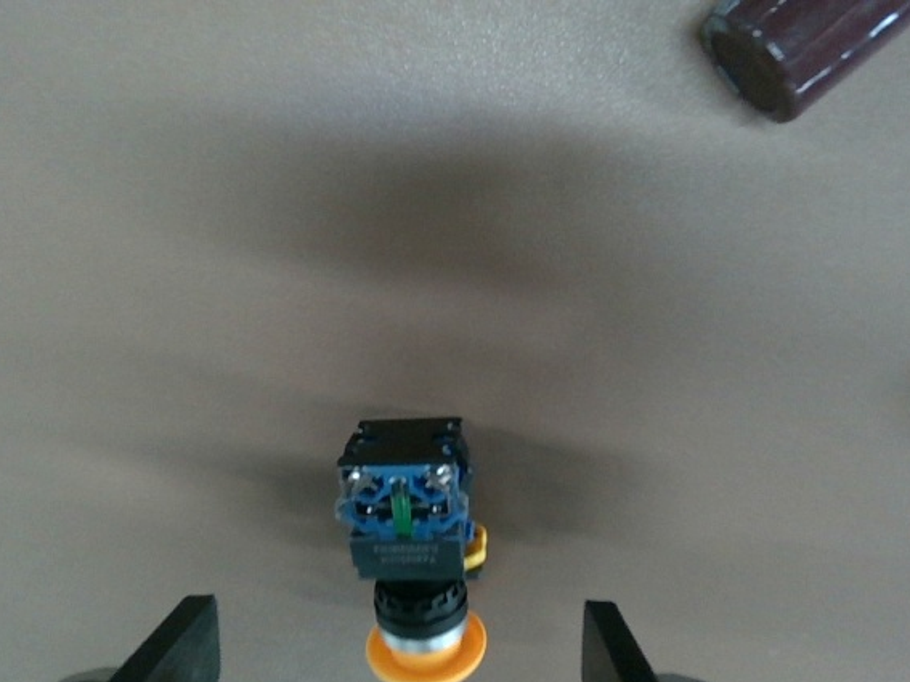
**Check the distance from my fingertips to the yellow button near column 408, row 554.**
0.7 inches

